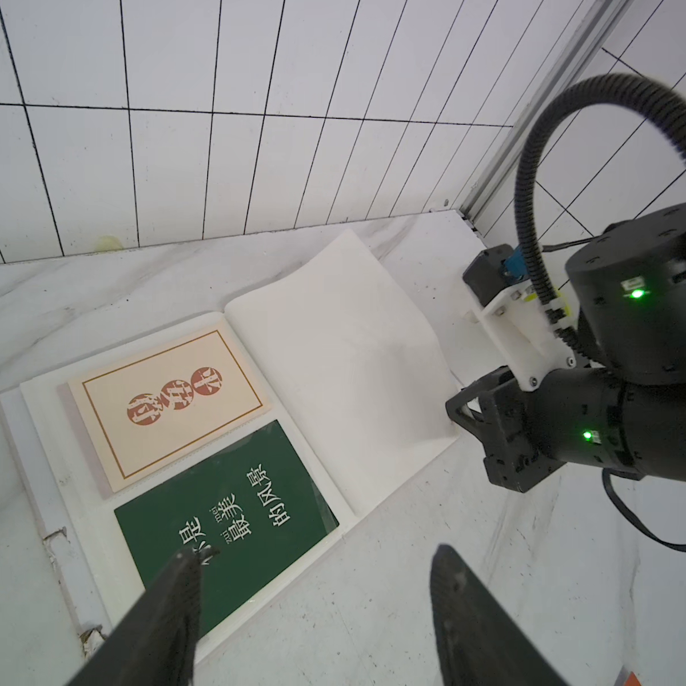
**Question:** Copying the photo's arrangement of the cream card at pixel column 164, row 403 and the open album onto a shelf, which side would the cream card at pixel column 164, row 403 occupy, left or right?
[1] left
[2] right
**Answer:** 1

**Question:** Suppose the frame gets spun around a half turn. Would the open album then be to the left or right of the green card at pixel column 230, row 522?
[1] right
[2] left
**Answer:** 2

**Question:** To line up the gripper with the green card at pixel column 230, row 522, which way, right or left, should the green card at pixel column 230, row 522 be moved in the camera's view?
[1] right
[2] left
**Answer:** 1

